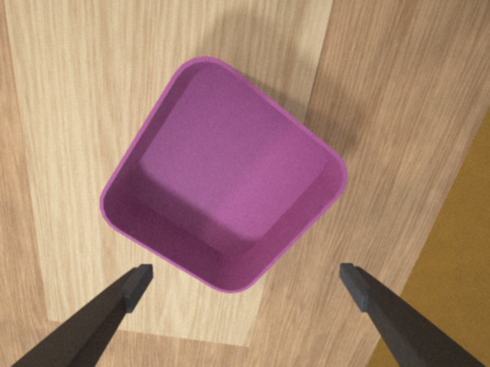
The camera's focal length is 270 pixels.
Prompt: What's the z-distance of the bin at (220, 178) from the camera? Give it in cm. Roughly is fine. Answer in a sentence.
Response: The z-distance from the camera to the bin at (220, 178) is 28 cm.

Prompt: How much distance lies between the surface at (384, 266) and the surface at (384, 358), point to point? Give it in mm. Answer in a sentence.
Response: Going straight from the surface at (384, 266) to the surface at (384, 358) covers 1528 mm.

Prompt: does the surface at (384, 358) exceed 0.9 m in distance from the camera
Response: yes

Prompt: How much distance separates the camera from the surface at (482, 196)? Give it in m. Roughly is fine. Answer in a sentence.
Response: From the lens, the surface at (482, 196) is about 1.09 m away.

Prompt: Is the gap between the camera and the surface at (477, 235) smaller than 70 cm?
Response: no

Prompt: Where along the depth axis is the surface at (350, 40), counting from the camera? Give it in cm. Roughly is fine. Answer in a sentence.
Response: The estimated depth of the surface at (350, 40) from the camera is 23 cm.

